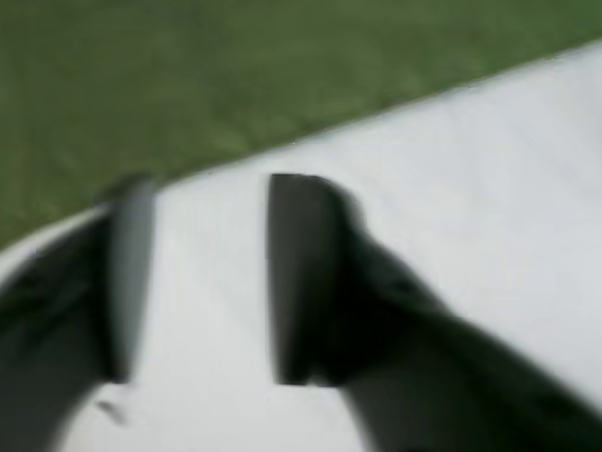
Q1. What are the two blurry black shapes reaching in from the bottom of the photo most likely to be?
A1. Gripper fingers

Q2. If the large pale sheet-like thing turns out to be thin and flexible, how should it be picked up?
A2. Pinch an edge and lift gently

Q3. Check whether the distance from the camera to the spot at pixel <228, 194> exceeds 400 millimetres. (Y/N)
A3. N.

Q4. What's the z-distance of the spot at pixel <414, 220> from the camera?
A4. It's roughly 210 millimetres from the lens.

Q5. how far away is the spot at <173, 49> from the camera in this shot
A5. The spot at <173, 49> sits about 237 millimetres away.

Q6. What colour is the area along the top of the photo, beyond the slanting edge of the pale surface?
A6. Dark green

